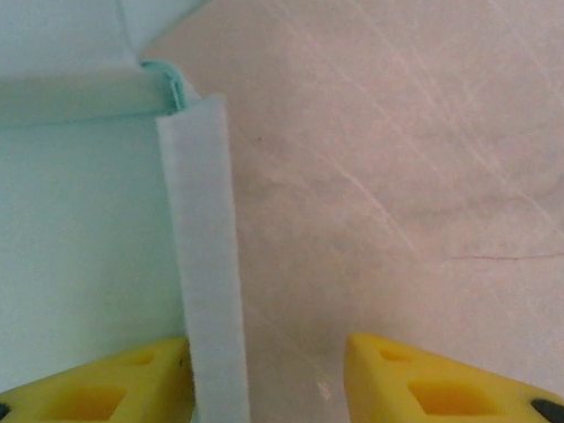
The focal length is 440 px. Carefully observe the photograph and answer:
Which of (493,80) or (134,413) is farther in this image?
(493,80)

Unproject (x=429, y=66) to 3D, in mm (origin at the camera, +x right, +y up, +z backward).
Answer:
(30, 29, -88)

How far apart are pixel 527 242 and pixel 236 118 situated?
71 millimetres

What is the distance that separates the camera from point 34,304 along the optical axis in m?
0.088

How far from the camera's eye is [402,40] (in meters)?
0.086

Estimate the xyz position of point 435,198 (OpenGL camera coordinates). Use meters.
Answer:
(0.033, 0.003, -0.095)

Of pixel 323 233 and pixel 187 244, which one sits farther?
pixel 323 233

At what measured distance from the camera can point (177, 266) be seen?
0.296 feet

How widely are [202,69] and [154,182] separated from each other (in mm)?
24

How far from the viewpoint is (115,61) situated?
3.11 inches

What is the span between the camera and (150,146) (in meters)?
0.083

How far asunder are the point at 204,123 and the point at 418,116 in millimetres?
46

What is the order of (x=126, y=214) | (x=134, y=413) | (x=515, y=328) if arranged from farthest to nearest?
(x=515, y=328) > (x=126, y=214) > (x=134, y=413)

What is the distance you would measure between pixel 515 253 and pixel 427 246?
0.84 inches

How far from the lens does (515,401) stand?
6.6 cm

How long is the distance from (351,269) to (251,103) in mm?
41

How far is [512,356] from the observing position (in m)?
0.108

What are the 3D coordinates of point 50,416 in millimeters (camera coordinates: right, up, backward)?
(-34, -31, -64)

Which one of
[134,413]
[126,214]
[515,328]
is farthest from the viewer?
[515,328]

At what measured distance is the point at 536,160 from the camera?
0.318ft

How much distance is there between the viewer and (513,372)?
0.358 feet
